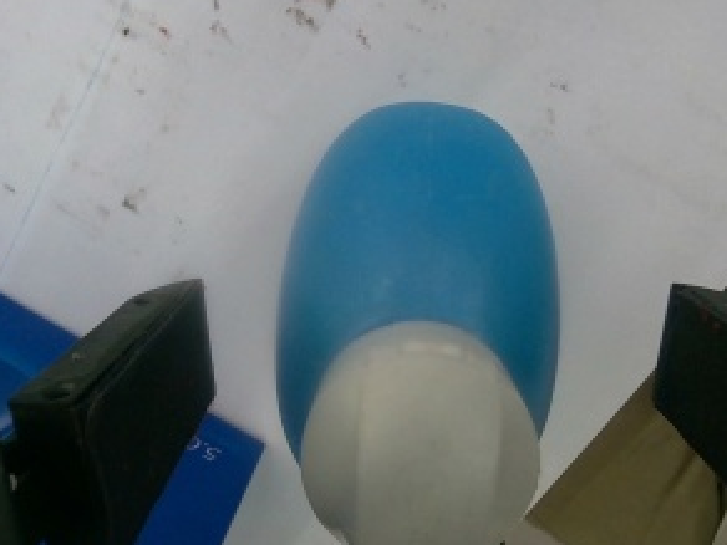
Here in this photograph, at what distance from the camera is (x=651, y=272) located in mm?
249

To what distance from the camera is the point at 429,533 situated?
0.204ft

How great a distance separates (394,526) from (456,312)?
0.031m

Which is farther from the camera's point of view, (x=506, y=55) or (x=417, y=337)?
(x=506, y=55)

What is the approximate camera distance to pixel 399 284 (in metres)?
0.081

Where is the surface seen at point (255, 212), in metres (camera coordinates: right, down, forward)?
(-0.050, -0.028, 0.253)

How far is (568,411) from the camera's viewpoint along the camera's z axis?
0.268m

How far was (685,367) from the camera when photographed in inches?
3.50

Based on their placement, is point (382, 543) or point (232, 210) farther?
point (232, 210)

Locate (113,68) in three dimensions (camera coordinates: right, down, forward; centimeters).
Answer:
(-11.1, -9.0, 24.1)

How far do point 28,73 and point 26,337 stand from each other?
0.119 meters

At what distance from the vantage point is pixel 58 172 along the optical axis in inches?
10.03

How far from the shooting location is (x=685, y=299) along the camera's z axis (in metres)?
0.089

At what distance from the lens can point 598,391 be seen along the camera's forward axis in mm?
265

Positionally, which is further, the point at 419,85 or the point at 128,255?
the point at 128,255

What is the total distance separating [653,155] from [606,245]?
4.4cm

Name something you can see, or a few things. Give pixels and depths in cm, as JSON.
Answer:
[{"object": "blue bottle", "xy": [417, 265], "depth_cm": 8.2}, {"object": "white-covered desk", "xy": [651, 110], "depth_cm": 23.3}]

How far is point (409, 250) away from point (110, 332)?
0.046 m
